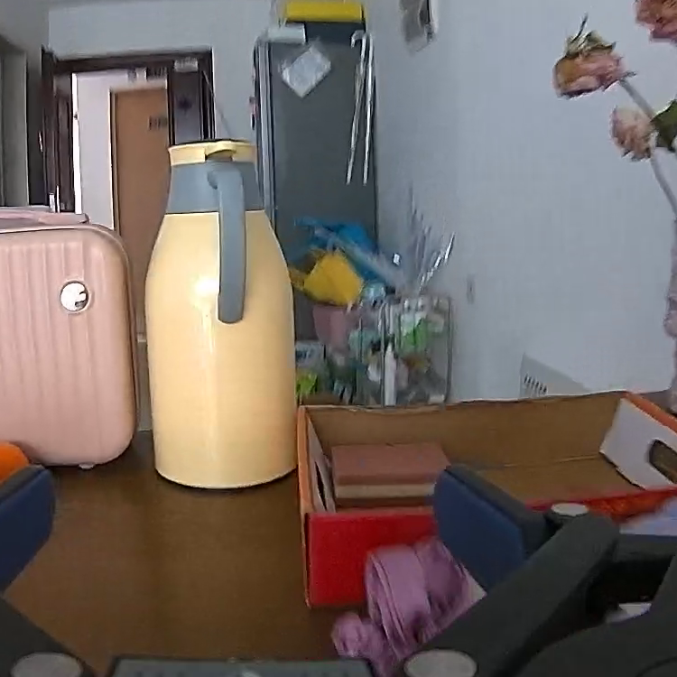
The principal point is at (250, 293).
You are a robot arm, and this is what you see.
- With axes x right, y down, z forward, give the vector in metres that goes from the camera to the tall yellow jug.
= (-0.025, -0.015, 0.568)
